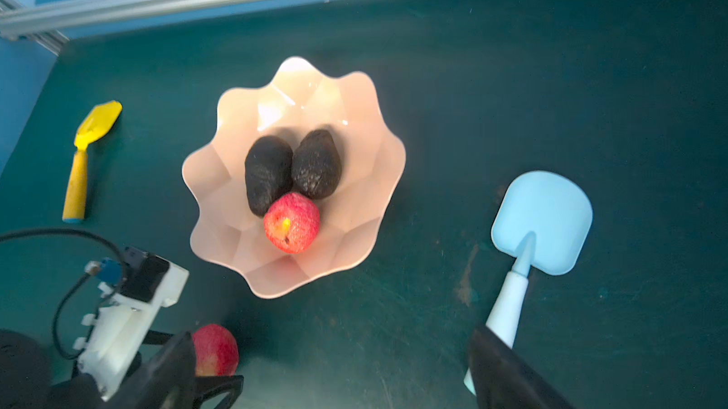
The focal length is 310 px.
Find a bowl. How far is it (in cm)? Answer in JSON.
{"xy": [385, 146], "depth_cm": 32.2}
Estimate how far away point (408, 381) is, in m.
0.292
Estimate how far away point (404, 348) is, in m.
0.302
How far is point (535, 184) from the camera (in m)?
0.307
